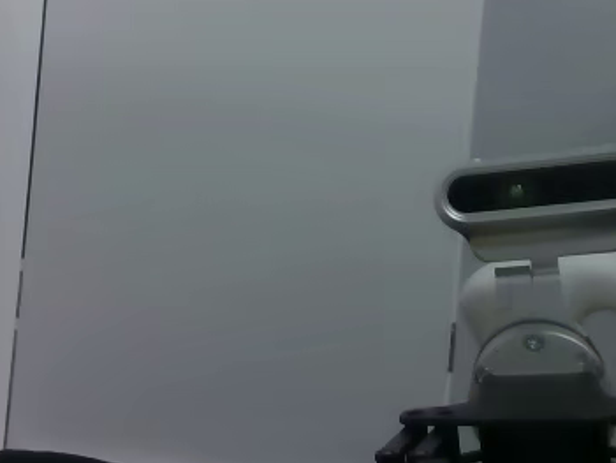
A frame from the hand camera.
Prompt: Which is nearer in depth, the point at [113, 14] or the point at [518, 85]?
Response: point at [113, 14]

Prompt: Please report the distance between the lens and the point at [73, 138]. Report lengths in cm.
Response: 96.2

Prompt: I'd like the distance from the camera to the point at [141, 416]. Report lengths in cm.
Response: 95.9

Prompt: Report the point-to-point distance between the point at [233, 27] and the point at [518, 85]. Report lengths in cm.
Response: 50.9

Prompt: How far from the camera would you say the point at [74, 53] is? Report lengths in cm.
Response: 96.0

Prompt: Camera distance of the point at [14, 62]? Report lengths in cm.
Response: 92.3

